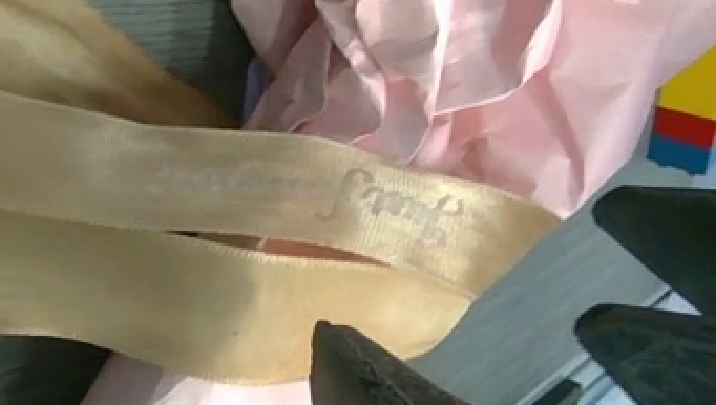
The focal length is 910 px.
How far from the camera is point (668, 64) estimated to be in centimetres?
24.3

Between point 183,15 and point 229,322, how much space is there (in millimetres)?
73

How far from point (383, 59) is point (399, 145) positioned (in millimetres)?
18

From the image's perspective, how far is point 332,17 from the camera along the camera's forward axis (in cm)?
18.6

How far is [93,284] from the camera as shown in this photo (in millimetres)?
149

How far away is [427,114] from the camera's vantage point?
0.637 ft

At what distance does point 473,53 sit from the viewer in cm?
19.7

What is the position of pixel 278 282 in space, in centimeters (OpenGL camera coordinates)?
(-1.5, -1.4, -16.3)

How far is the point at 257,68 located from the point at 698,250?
154 mm

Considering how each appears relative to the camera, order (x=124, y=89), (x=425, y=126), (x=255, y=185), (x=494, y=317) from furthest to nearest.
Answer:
1. (x=494, y=317)
2. (x=425, y=126)
3. (x=124, y=89)
4. (x=255, y=185)

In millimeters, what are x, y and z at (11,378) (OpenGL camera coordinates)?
(-74, -38, -184)

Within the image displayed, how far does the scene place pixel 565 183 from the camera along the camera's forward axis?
23.1 cm

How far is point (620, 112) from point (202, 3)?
0.104 metres

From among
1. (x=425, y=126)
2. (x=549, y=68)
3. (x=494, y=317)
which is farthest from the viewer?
(x=494, y=317)

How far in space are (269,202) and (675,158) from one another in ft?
1.487

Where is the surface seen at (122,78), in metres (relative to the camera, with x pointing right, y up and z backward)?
(-0.046, 0.024, -0.174)

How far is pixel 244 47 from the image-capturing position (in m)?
0.217

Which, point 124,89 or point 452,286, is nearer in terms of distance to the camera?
point 124,89

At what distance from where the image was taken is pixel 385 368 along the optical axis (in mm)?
121

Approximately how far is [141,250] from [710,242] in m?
0.199

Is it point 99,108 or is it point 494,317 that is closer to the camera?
point 99,108

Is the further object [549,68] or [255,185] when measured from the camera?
[549,68]

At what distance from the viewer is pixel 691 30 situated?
0.239m
